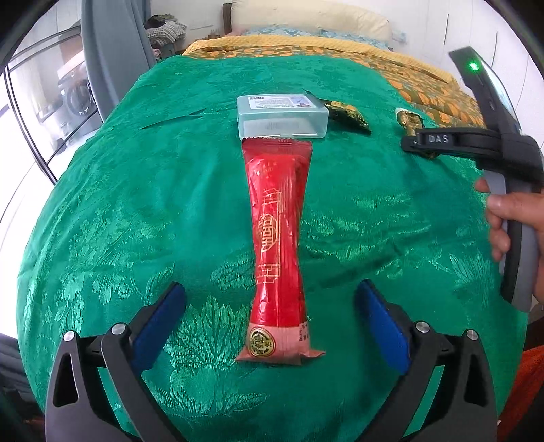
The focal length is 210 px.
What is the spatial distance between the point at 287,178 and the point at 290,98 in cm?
14.9

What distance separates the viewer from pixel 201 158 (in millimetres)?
184

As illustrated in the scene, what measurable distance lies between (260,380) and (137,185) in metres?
0.19

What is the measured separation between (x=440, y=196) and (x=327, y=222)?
0.13m

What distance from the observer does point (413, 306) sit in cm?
9.9

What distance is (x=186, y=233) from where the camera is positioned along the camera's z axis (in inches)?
5.29

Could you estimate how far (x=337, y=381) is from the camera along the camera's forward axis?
0.08m

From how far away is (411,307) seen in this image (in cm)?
9.8

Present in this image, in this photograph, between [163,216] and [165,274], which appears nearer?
[165,274]

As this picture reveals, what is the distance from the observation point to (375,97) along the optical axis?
0.31m

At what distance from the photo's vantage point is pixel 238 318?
0.335ft

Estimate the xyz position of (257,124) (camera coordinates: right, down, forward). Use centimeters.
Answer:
(-1.3, -10.0, 18.4)

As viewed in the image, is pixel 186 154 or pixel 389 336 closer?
pixel 389 336

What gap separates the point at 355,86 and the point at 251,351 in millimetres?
467

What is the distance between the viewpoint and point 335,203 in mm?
147

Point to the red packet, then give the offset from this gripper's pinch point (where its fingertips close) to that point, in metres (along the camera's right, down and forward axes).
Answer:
[276, 238], offset (0.003, -0.030, -0.039)

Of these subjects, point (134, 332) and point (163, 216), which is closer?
point (134, 332)

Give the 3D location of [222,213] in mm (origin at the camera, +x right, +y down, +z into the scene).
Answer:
(-34, -11, 144)
